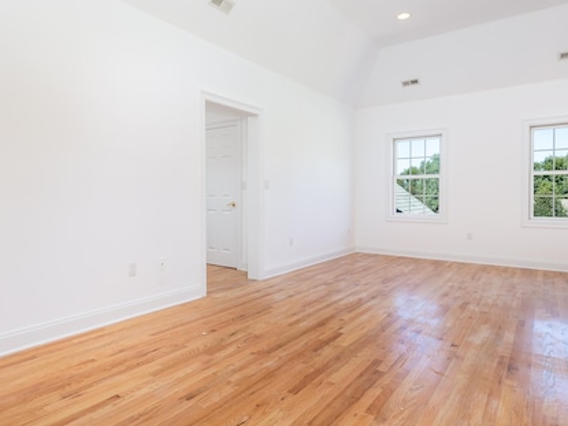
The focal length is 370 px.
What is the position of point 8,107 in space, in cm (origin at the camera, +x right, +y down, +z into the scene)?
(-183, -70, 231)

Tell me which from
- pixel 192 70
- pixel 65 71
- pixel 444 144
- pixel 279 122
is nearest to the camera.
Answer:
pixel 65 71

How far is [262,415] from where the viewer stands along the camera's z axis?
1.73 meters

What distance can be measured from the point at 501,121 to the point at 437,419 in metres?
5.45

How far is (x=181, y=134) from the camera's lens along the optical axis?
3501mm

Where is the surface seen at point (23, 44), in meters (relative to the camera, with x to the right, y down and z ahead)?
(-1.77, -1.14, 2.37)

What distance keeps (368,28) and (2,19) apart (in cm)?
433

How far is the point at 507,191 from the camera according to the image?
588cm

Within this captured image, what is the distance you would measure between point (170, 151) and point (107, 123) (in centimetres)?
65

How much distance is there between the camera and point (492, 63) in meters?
5.56

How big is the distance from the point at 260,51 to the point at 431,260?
4.25 m

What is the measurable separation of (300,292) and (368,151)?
3.83m

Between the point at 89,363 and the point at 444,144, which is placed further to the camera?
the point at 444,144

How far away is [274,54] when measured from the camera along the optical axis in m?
4.50

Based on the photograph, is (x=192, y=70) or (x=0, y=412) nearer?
(x=0, y=412)

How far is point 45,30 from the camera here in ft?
8.15

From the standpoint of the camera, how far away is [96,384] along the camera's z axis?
6.45 feet

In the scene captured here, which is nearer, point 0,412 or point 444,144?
point 0,412

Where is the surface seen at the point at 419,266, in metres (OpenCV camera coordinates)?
(2.02, 0.80, 5.69)

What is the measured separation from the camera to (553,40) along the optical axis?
5056mm

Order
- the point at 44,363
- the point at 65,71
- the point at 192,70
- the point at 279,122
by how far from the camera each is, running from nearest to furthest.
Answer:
the point at 44,363 → the point at 65,71 → the point at 192,70 → the point at 279,122

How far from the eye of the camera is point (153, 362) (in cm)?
225

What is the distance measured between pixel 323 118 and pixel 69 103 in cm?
407
